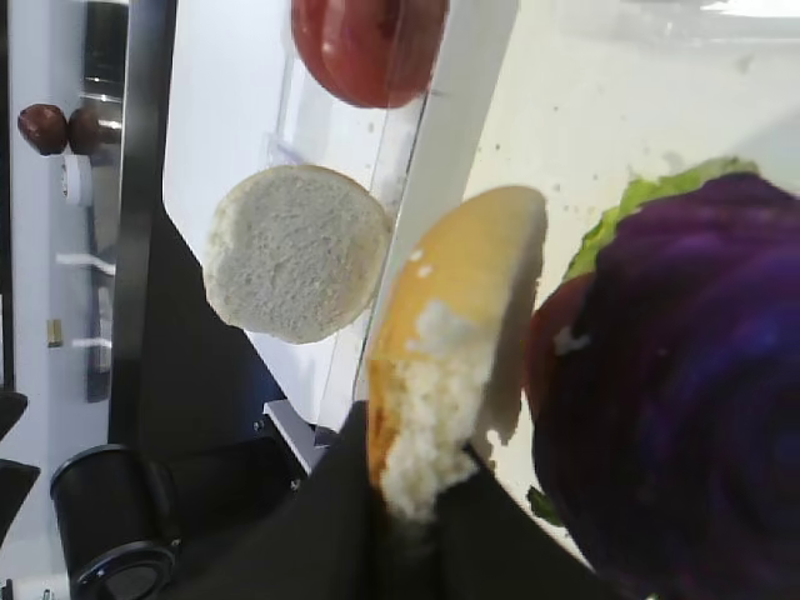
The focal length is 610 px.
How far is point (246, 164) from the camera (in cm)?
46.3
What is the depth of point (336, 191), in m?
0.270
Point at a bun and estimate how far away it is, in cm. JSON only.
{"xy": [298, 243], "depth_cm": 27.4}
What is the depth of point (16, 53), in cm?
113.1
